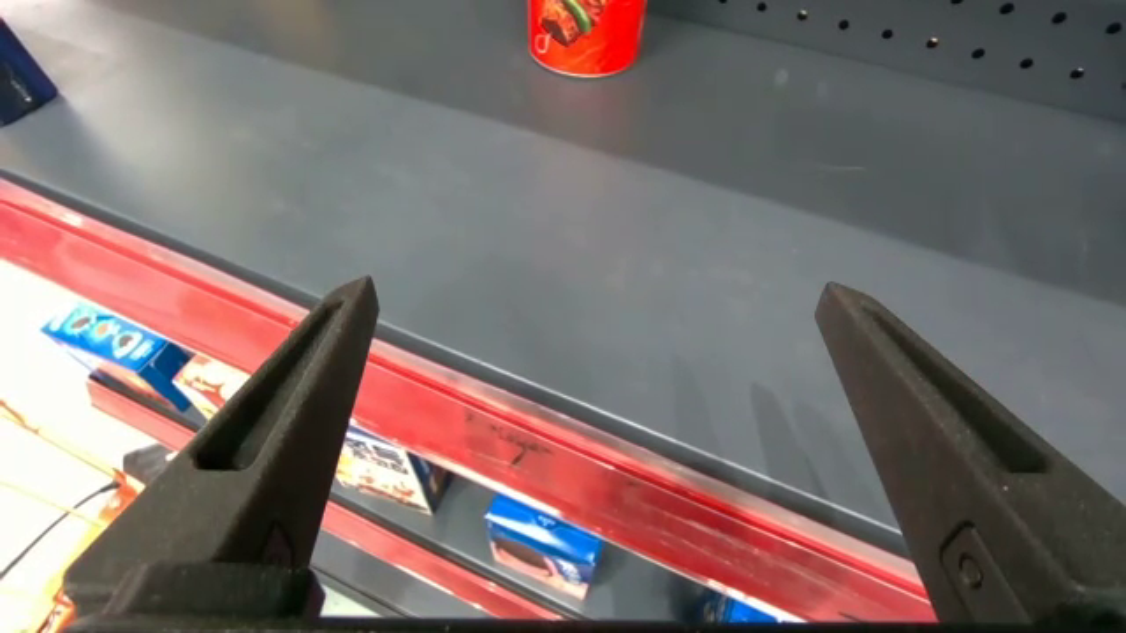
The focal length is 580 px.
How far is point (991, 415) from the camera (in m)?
0.08
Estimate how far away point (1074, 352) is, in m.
0.24
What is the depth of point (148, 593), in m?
0.06
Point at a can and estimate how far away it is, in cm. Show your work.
Location: (584, 32)
Edges: (530, 38), (639, 38)
Span in the image = 639 − 530 = 109 px
Actual span ≈ 6.6 cm
Distance = focal length × actual span ÷ span in the image = 580 × 6.6 ÷ 109 = 35.1 cm
